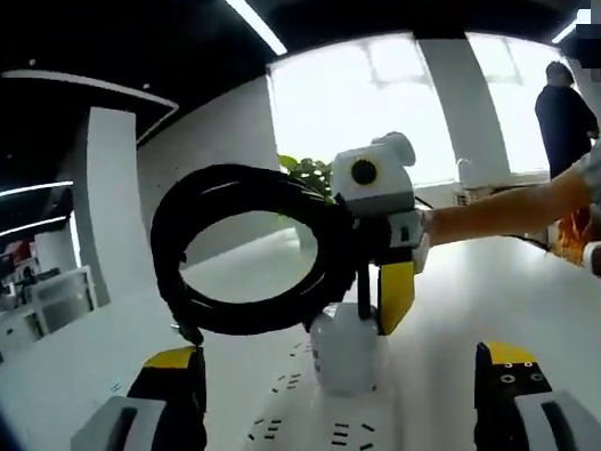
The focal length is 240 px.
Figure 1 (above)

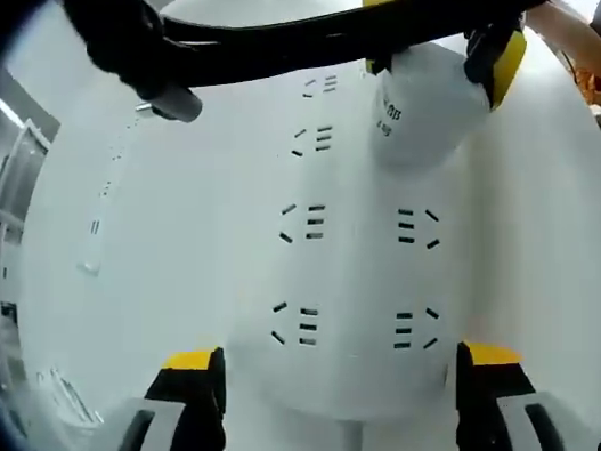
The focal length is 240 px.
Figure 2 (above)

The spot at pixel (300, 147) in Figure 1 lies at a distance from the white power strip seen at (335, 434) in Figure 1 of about 8 feet.
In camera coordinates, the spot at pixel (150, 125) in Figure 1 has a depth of 9 feet.
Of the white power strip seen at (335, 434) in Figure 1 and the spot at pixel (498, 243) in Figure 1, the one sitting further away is the spot at pixel (498, 243) in Figure 1.
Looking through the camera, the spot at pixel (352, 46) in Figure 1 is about 7 feet away.
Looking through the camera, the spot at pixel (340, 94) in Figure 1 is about 7 feet away.
